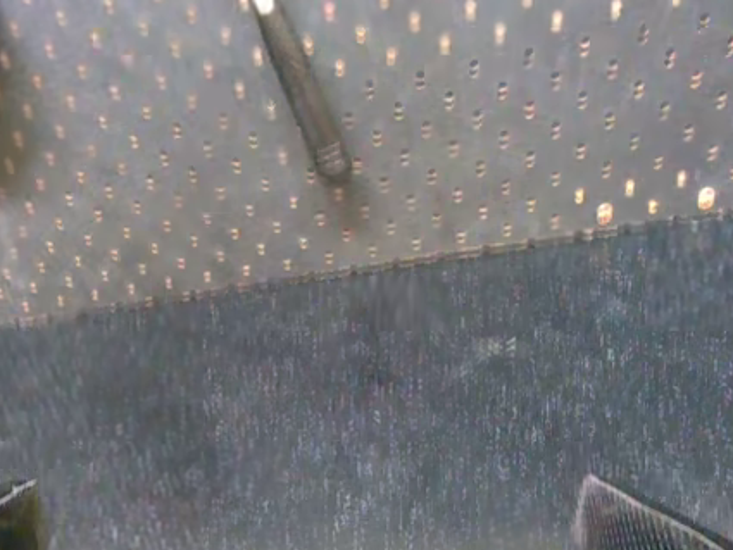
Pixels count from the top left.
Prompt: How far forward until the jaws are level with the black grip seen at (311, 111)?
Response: The along-axis distance from the fingertips to the black grip seen at (311, 111) works out to 0.230 m.

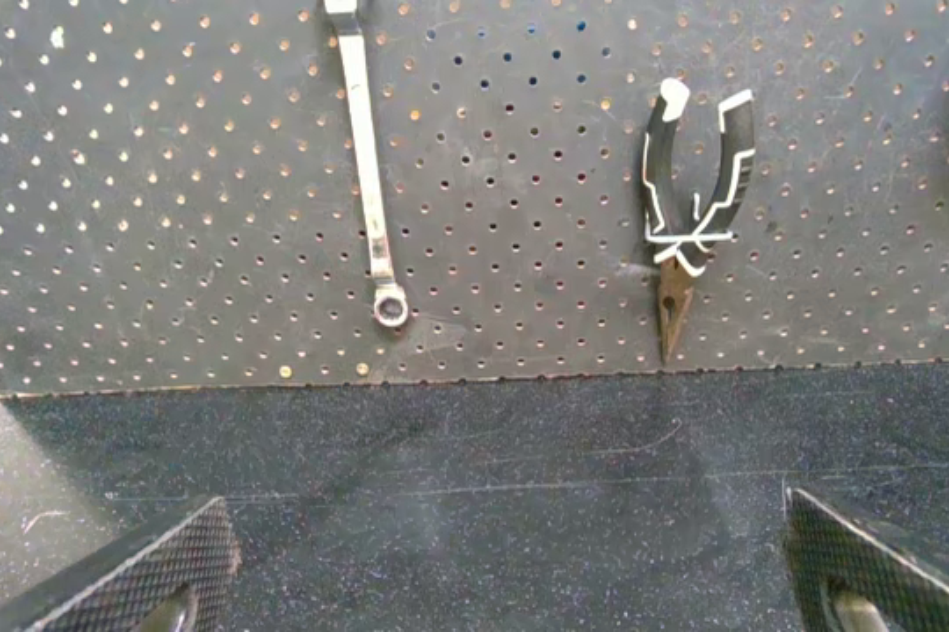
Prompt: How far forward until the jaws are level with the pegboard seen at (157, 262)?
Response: The along-axis distance from the fingertips to the pegboard seen at (157, 262) works out to 0.243 m.

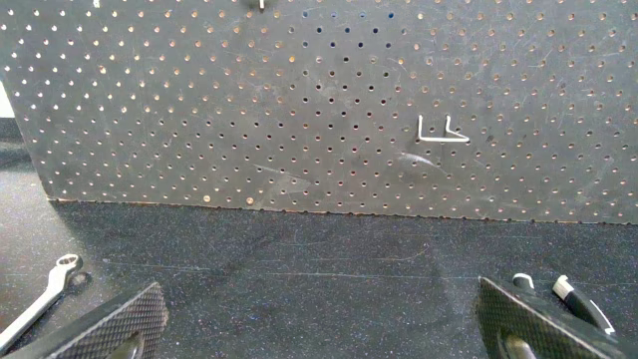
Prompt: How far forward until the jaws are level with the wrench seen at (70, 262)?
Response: The along-axis distance from the fingertips to the wrench seen at (70, 262) works out to 0.157 m.

